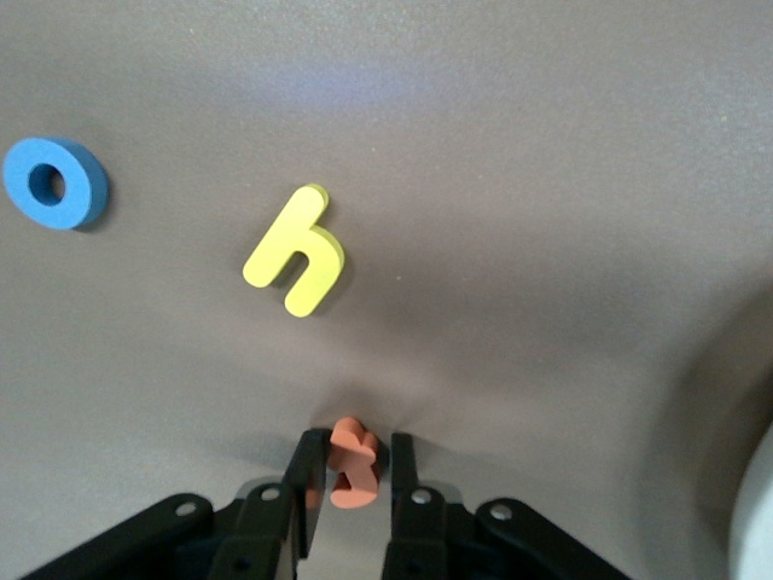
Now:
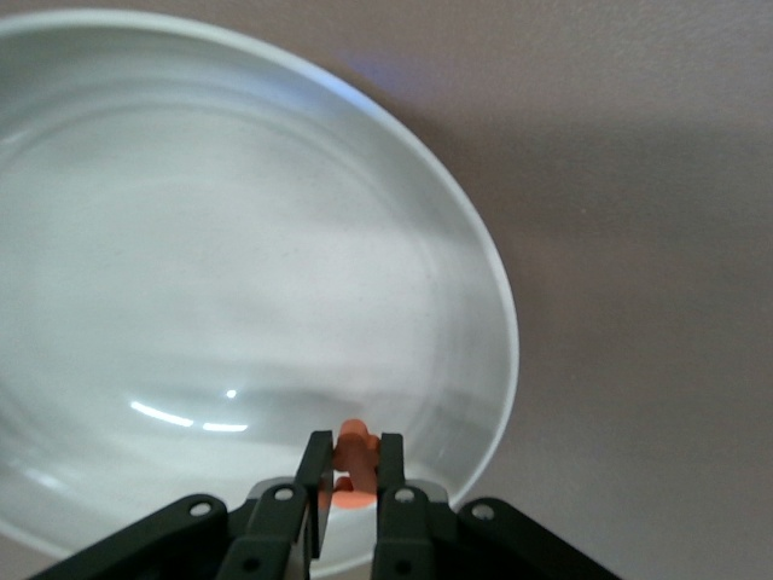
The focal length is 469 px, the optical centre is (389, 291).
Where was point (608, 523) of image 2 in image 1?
out of view
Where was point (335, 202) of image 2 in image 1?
out of view
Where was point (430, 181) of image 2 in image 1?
out of view
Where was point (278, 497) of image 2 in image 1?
on the gripper
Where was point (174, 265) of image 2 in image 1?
out of view
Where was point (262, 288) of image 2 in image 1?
out of view
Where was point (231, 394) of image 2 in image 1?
out of view
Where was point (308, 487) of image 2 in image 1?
on the gripper
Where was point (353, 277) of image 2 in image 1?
out of view
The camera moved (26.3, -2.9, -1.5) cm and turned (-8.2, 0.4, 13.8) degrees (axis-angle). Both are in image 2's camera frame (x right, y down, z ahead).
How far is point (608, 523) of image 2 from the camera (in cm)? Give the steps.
In image 1: out of view, so can't triangulate
Estimated depth: about 20.8 cm
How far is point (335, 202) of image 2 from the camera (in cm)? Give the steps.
In image 1: out of view, so can't triangulate
Estimated depth: about 13.5 cm
